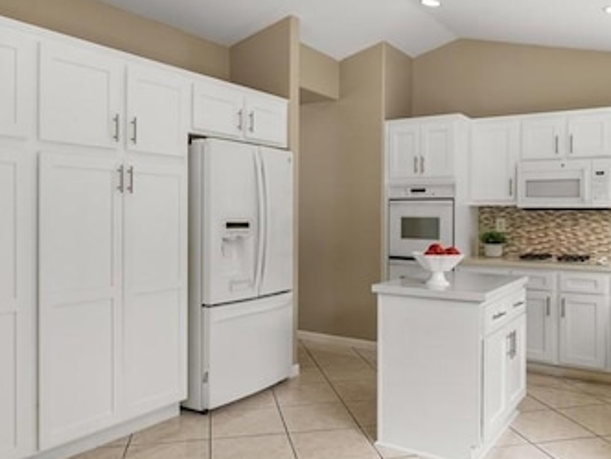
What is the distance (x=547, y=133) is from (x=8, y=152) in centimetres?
397

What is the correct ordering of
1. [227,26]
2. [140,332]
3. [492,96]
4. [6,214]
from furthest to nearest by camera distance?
[492,96] → [227,26] → [140,332] → [6,214]

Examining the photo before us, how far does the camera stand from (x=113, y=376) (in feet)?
10.9

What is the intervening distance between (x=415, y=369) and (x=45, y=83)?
236 cm

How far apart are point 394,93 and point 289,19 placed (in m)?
1.48

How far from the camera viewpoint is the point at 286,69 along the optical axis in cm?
459

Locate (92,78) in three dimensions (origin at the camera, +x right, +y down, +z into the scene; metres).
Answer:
(-1.10, -0.79, 3.13)

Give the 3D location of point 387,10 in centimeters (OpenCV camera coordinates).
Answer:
(67, -176, 471)

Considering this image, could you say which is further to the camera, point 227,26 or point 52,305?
point 227,26

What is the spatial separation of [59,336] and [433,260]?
1958mm

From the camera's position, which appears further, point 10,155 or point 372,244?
point 372,244

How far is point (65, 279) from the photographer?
305 centimetres

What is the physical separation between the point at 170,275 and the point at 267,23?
2.20 meters

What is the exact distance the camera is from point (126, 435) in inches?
137

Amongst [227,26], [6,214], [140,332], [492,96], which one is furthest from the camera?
[492,96]

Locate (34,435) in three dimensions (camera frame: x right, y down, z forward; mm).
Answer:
(-1314, 1001, 2946)

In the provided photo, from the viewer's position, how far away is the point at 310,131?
5.91 m

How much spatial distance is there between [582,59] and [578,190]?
4.01 feet

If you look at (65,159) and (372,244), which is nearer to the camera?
(65,159)

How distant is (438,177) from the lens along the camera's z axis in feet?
16.9

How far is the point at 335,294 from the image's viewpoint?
579 centimetres

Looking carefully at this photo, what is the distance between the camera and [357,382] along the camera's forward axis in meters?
4.54

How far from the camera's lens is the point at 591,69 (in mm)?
4955
